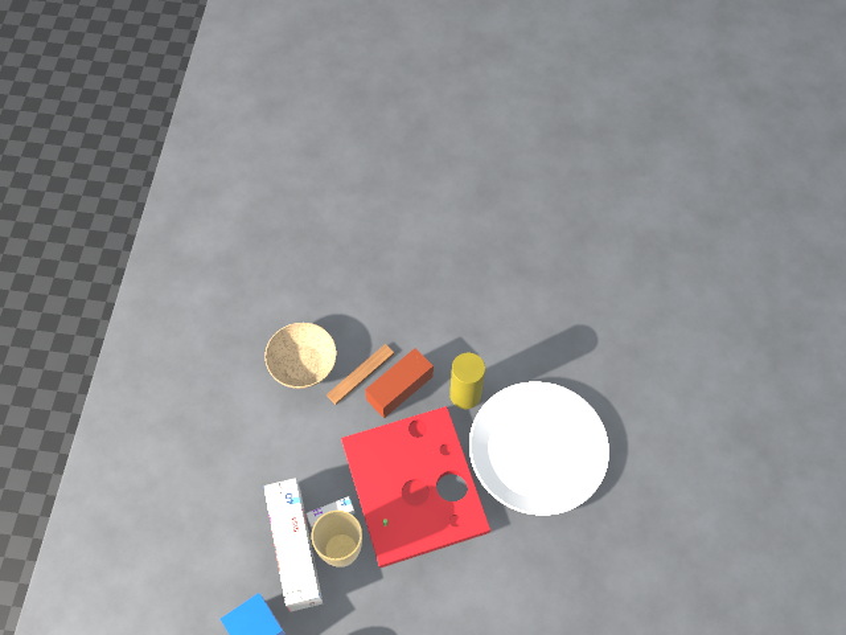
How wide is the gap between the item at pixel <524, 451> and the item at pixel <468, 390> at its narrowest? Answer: About 0.8cm
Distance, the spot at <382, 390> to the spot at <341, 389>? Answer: About 5.7cm
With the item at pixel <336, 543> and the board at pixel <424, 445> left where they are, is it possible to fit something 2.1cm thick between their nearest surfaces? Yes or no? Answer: No
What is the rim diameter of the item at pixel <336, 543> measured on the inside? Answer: About 4.8cm
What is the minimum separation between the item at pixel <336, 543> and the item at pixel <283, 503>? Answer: About 0.7cm
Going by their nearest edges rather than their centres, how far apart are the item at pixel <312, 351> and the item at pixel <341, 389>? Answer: About 1.6cm
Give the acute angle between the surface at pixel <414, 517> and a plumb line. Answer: About 90°
